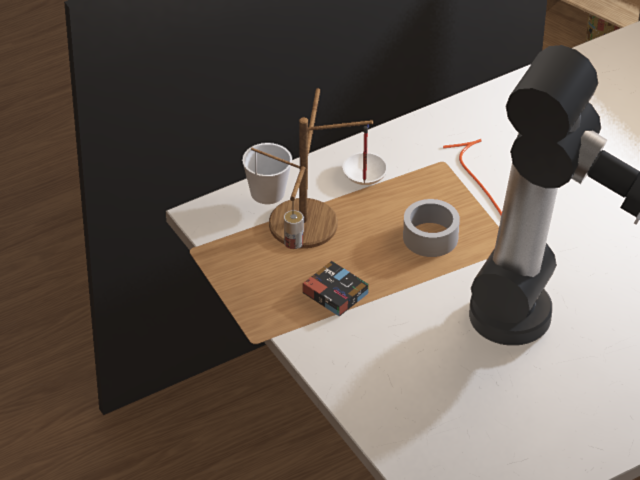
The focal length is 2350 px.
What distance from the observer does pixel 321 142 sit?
4831 mm

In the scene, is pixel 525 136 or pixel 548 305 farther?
pixel 548 305

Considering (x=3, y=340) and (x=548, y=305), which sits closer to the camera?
(x=548, y=305)

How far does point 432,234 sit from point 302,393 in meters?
1.038

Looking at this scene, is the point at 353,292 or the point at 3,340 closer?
the point at 353,292

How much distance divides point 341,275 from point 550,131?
584 millimetres

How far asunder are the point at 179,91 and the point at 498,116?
0.619 meters

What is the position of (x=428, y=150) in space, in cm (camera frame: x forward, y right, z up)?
(432.4, 20.0, 16.5)

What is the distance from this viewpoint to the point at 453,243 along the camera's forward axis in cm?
412.6

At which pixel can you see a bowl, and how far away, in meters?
(373, 172), 4.274 meters

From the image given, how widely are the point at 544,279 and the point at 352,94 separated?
0.982 metres

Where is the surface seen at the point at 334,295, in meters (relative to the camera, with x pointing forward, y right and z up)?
(4.017, 0.025, -0.095)

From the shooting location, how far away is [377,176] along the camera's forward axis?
167.91 inches

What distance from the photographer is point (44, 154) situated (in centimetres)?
559.0

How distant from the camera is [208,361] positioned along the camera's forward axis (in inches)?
199.87

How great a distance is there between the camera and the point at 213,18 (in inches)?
174.89

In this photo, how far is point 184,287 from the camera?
4881 millimetres

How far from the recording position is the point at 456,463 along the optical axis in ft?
12.411
